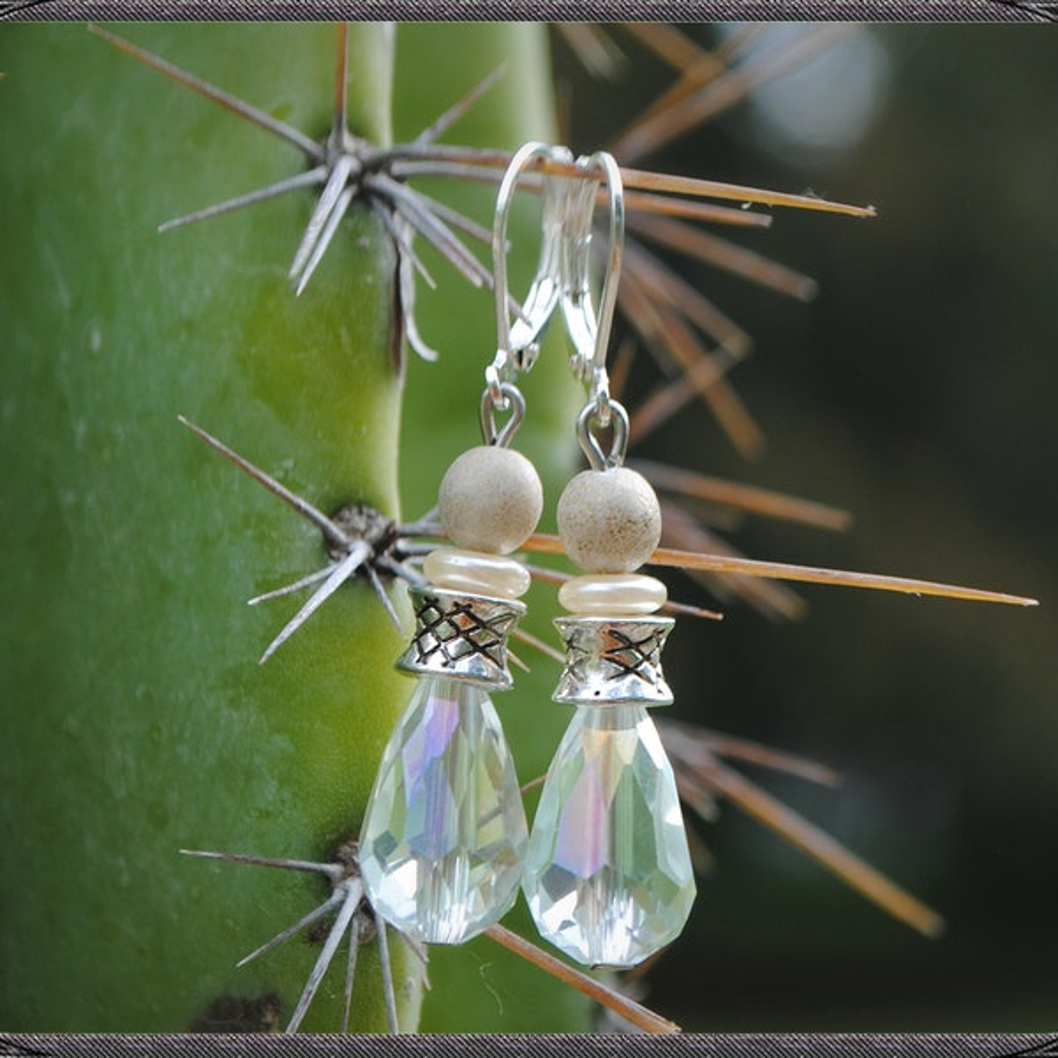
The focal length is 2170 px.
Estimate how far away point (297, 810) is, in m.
0.146
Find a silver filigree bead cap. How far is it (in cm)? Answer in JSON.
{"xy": [461, 637], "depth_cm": 13.3}
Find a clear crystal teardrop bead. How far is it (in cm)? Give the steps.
Location: (445, 819)
Opposite edges: (438, 942), (452, 681)
Size in the image = sqrt((452 - 438)**2 + (942 - 681)**2) = 261 px
Actual size ~ 1.6 cm
Depth = focal length * actual size / size in the image = 2170 * 1.6 / 261 = 13.3 cm
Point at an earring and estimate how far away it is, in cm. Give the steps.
Location: (607, 676)
Opposite edges: (600, 154), (614, 965)
Size in the image = sqrt((614 - 600)**2 + (965 - 154)**2) = 811 px
Actual size ~ 5.0 cm
Depth = focal length * actual size / size in the image = 2170 * 5.0 / 811 = 13.4 cm
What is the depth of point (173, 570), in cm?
14.8
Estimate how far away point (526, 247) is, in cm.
18.6
